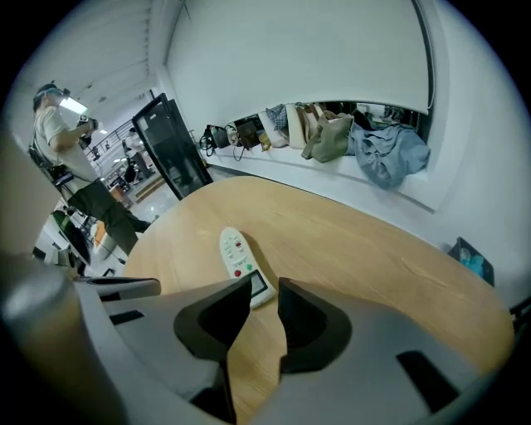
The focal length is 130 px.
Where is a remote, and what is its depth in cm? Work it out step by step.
Location: (237, 252)
Edge pixels: (229, 275), (255, 259)
Size in the image = √((255 - 229)² + (275 - 259)²) = 31 px
Actual size ≈ 3.9 cm
Distance = focal length × actual size / size in the image = 130 × 3.9 / 31 = 16.4 cm
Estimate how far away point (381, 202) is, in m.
0.477
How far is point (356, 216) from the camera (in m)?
0.188
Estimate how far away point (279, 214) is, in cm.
23.4
